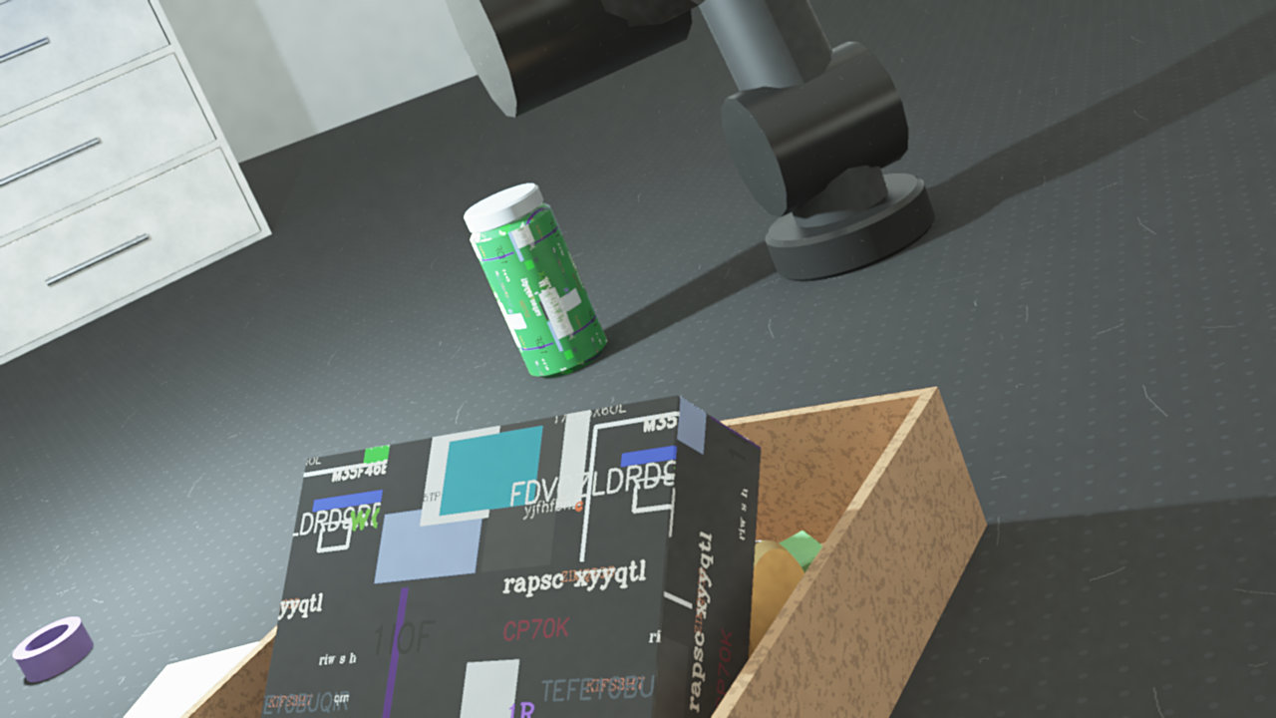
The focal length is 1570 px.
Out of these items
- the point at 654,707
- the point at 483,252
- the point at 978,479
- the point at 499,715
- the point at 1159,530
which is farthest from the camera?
the point at 483,252

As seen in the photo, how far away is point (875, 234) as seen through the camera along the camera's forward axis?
1166 millimetres

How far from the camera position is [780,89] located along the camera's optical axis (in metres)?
1.167

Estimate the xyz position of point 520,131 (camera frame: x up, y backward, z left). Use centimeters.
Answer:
(36.2, -249.0, 18.6)

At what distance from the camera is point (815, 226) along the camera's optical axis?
3.932ft

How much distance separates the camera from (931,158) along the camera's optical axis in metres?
1.390

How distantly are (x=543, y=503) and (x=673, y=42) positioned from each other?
1.106 feet

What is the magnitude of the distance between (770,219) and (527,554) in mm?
821

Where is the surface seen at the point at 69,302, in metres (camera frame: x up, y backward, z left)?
(0.085, -2.380, 0.863)

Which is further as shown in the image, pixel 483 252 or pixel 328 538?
pixel 483 252

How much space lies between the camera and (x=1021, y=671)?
2.055 ft

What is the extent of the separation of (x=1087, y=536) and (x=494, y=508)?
0.872 ft

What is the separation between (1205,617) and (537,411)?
2.067 feet

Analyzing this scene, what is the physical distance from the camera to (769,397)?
39.71 inches

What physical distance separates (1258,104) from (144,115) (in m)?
1.737

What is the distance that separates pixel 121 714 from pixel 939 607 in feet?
1.709

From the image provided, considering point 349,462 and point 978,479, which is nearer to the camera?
point 349,462

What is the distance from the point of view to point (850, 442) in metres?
0.752

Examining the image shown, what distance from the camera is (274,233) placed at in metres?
2.501

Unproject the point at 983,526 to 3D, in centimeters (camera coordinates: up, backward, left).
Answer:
(-7.9, -74.2, -16.3)

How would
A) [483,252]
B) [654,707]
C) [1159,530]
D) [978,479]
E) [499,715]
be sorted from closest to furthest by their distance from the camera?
1. [654,707]
2. [499,715]
3. [1159,530]
4. [978,479]
5. [483,252]

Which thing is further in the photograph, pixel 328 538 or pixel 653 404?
pixel 328 538

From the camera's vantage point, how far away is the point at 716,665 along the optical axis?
60.7 centimetres
